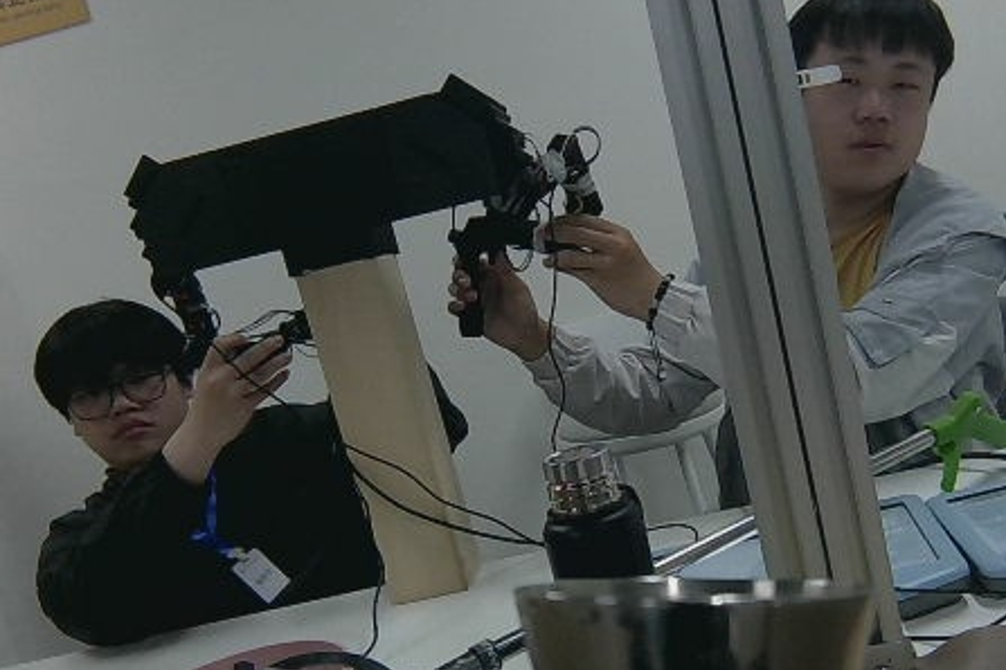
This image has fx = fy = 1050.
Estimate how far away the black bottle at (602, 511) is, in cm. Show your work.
Actual span ≈ 6.3 cm
Endpoints: (549, 513), (641, 510)
Span in pixels = √((641 − 549)² + (513 − 510)²) = 92 px
Depth = focal length × actual span ÷ span in pixels = 1050 × 6.3 ÷ 92 = 71.9 cm
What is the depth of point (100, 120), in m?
2.37
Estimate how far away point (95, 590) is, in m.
1.34
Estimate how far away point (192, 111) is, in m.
2.37
